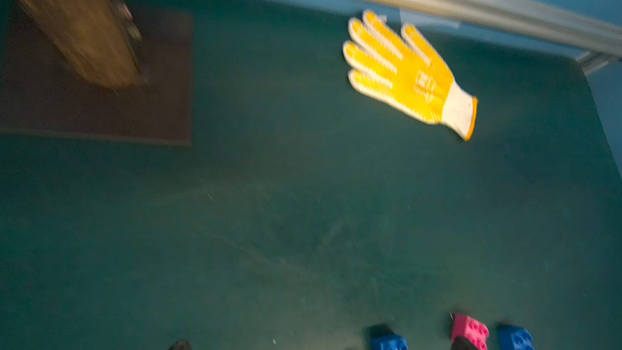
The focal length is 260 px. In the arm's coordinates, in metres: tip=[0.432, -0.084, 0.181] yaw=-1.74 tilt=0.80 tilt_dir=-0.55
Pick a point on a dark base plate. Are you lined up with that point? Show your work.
Dark base plate: at (49, 102)
Going straight down, the gripper lands at: (261, 290)
Gap right in the image ≈ -0.189 m
Gap up in the image ≈ 0.150 m
Image right, in the arm's axes = (cos(yaw), sin(yaw)) = (cos(-1.74), sin(-1.74)) = (-0.168, -0.986)
Image up, in the arm's axes = (-sin(yaw), cos(yaw)) = (0.986, -0.168)
Move = gap right * image right + gap up * image up = -0.189 * (-0.168, -0.986) + 0.150 * (0.986, -0.168) = (0.180, 0.161) m
Goal = tip + move = (0.432, -0.084) + (0.180, 0.161) = (0.612, 0.077) m
Length of the move = sqrt(0.180^2 + 0.161^2) = 0.241 m
Lined up (within 0.02 m)? 0.241 >= 0.02, so no
